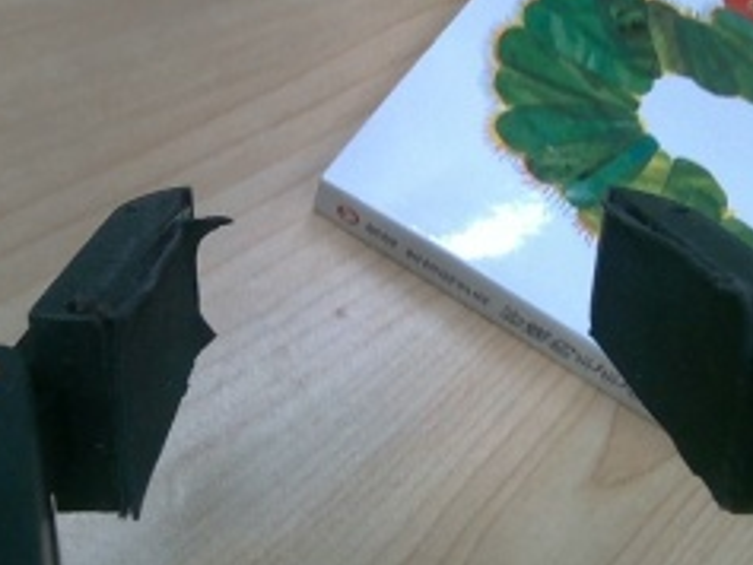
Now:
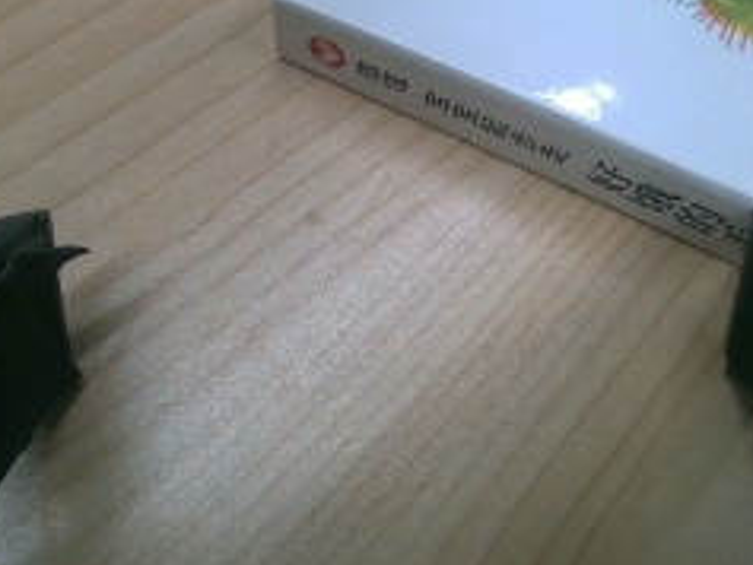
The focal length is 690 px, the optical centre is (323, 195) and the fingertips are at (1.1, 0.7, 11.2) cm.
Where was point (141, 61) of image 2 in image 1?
[232, 196]
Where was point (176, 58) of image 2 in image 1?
[254, 197]
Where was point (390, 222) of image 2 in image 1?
[385, 322]
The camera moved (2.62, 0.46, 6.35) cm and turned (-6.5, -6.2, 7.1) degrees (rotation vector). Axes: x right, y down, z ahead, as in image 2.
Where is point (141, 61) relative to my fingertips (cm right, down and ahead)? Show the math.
Same point in image 1: (232, 196)
Lens distortion: small
With the camera's turn undone = (232, 196) rotated by (6.5, 6.2, -7.1) degrees = (303, 124)
Parallax in x = 303 - 141 = 162 px
Pixels from centre = 303 - 323 = -20 px
Depth = (focal length * move right - pixels from centre * move ahead) / parallax = (690 * 2.62 - (-20) * 6.35) / 162 = (1807.8 - (-127)) / 162 = 1934.8 / 162 = 11.9 cm
Right of the camera = (x - centre x) * depth / focal length = (141 - 323) * 11.9 / 690 = -3.1 cm
Down from the camera = (y - centre y) * depth / focal length = (61 - 195) * 11.9 / 690 = -2.3 cm
From the fingertips = (right, down, depth) - fingertips = (-3.1, -2.3, 11.9) - (1.1, 0.7, 11.2) = (-4.2, -3.0, 0.7) cm
Between the fingers? no
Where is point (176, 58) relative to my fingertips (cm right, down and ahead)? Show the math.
Same point in image 1: (254, 197)
Lens distortion: small
With the camera's turn undone = (254, 197) rotated by (6.5, 6.2, -7.1) degrees = (325, 123)
Parallax in x = 325 - 176 = 149 px
Pixels from centre = 325 - 323 = 2 px
Depth = (focal length * move right - pixels from centre * move ahead) / parallax = (690 * 2.62 - 2 * 6.35) / 149 = (1807.8 - 12.7) / 149 = 1795.1 / 149 = 12.0 cm
Right of the camera = (x - centre x) * depth / focal length = (176 - 323) * 12.0 / 690 = -2.6 cm
Down from the camera = (y - centre y) * depth / focal length = (58 - 195) * 12.0 / 690 = -2.4 cm
From the fingertips = (right, down, depth) - fingertips = (-2.6, -2.4, 12.0) - (1.1, 0.7, 11.2) = (-3.7, -3.1, 0.8) cm
Between the fingers? no
